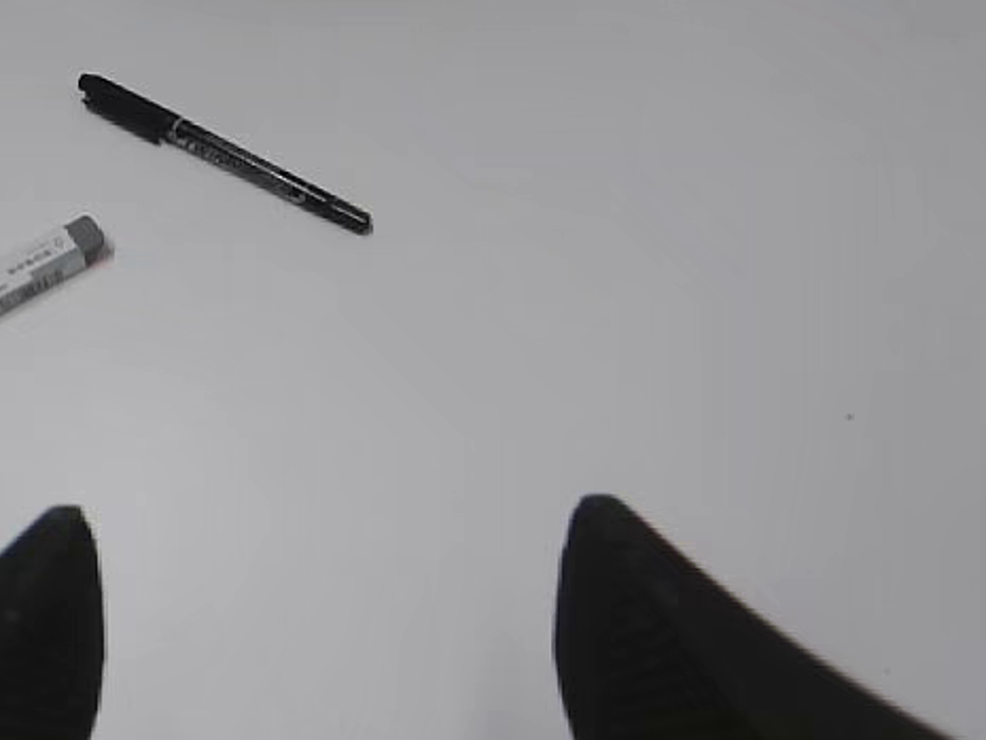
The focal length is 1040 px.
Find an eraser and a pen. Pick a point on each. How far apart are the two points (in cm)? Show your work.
Eraser: at (26, 276), depth ~ 38.7 cm
Pen: at (223, 155), depth ~ 41.9 cm
Difference across the image ~ 8.6 cm
Depth difference = 41.9 - 38.7 = 3.2 cm
Straight-line distance = sqrt(difference across the image**2 + depth difference**2) = sqrt(8.6**2 + 3.2**2) = 9.2 cm
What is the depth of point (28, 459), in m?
0.364
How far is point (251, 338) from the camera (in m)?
0.386
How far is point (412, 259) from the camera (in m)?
0.401
